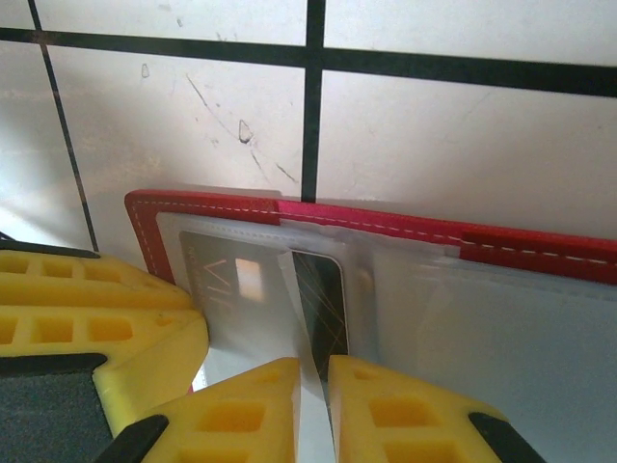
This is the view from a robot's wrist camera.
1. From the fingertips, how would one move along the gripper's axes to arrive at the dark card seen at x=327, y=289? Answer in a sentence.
That's 2 mm to the right, 20 mm up and 8 mm forward.
